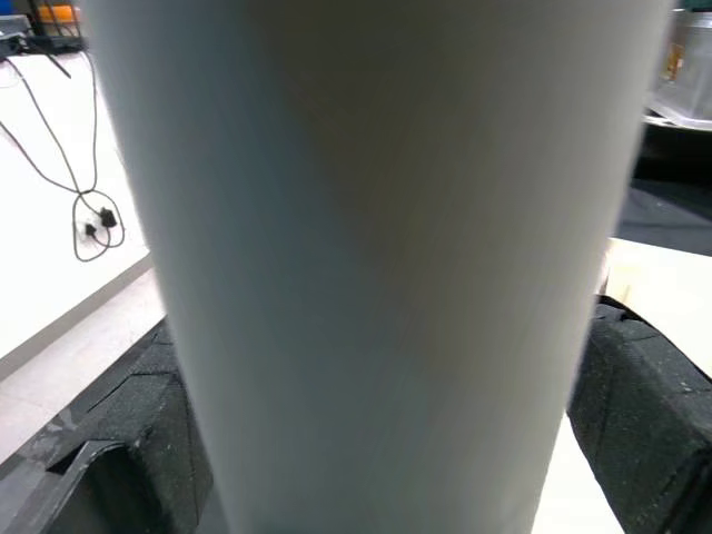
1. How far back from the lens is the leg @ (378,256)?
I'd say 44 mm.
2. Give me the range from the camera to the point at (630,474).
Estimated at 69 mm.
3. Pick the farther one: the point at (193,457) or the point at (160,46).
The point at (193,457) lies farther out.
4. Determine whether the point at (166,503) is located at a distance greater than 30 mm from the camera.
yes
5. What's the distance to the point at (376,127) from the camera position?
Looks like 39 mm.
